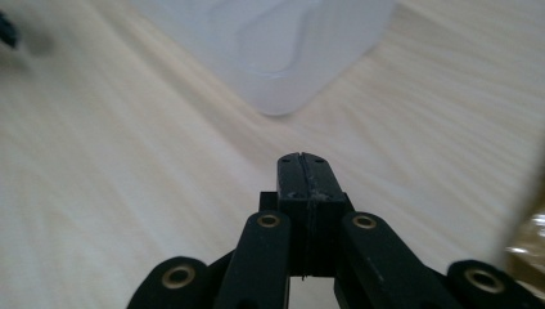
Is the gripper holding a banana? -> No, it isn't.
Quick one: depth of the packet seen at (530, 242)? Answer in a sentence. -> From the viewpoint of this photo, the packet seen at (530, 242) is 15.6 centimetres away.
How far away from the viewer does the container seen at (276, 44) sit? Answer in a sentence. -> Relative to the camera, the container seen at (276, 44) sits at a depth of 23.4 centimetres.
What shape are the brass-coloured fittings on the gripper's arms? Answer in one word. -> Round
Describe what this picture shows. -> A closed black gripper points over a pale wood-grain surface towards a translucent plastic container, with a shiny gold item partly in view at the right edge and a small dark object at the left.
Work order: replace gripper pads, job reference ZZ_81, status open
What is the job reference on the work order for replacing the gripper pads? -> The job reference is ZZ_81.
